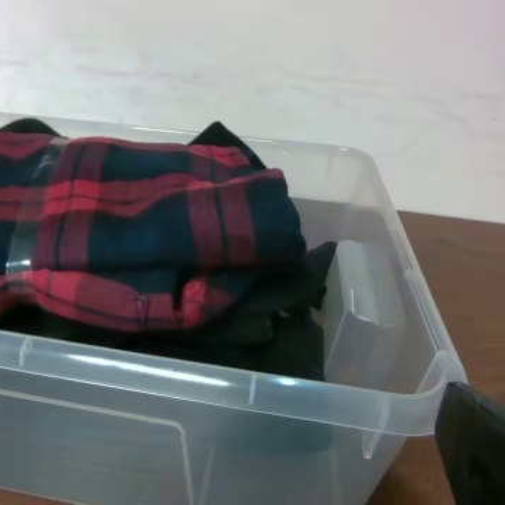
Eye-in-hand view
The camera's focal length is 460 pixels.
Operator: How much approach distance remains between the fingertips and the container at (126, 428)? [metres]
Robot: 0.066
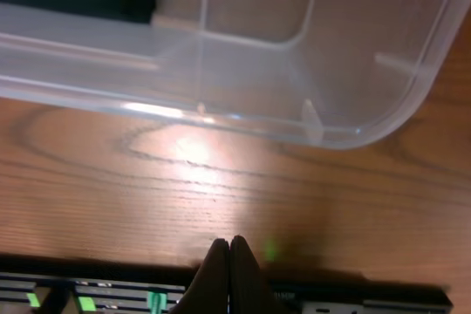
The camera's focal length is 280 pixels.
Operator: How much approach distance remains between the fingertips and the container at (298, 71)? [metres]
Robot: 0.156
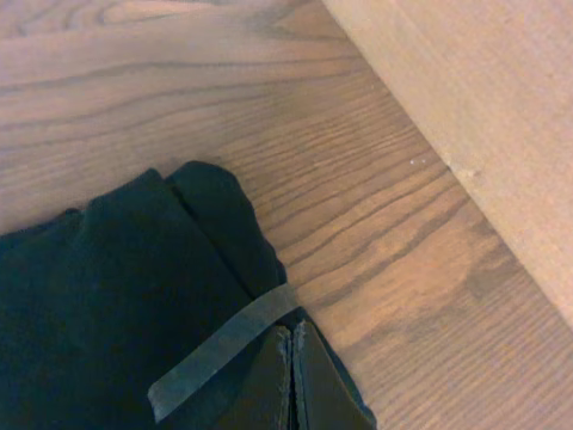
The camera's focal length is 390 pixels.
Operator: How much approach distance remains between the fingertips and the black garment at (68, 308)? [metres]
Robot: 0.050
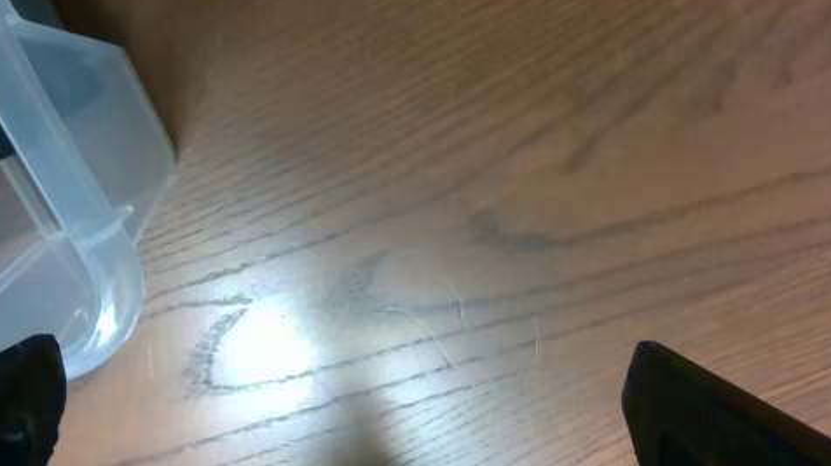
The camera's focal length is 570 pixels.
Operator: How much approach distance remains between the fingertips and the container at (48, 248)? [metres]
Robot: 0.166
